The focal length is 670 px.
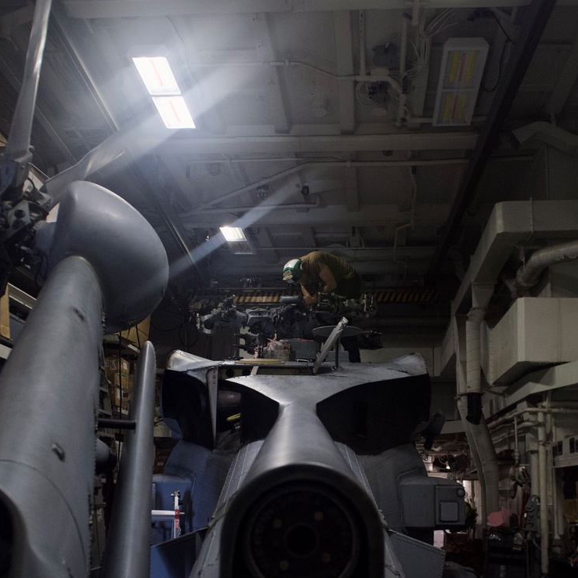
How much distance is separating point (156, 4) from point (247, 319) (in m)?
3.69

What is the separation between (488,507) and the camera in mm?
12765

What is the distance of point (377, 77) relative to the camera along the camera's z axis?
900 centimetres

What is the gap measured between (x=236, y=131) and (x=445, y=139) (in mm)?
3196

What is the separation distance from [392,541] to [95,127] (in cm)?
835

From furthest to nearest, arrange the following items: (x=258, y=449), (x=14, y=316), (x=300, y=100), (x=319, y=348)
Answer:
(x=300, y=100) → (x=14, y=316) → (x=319, y=348) → (x=258, y=449)

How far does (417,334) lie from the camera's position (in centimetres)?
1736

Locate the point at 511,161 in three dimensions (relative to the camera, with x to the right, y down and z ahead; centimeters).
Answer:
(385, -219, 1167)

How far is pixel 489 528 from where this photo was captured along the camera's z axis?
11597 mm

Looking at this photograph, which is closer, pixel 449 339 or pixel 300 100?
pixel 300 100

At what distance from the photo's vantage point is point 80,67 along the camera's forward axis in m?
8.48

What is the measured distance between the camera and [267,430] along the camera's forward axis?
394 cm

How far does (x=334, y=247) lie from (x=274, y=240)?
1389 mm

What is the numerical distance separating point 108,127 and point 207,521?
7.35 meters

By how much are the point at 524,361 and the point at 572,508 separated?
2.26m

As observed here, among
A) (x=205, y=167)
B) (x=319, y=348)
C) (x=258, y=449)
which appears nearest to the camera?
(x=258, y=449)

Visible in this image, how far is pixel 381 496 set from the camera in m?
3.98

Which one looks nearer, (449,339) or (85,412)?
(85,412)

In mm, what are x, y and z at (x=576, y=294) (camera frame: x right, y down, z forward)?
(4486, 94, 10387)

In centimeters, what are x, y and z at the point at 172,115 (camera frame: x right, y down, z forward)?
(-165, -246, 975)

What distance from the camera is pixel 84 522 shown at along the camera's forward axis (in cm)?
218

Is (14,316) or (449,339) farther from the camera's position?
(449,339)

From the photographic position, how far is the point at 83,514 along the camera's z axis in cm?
217
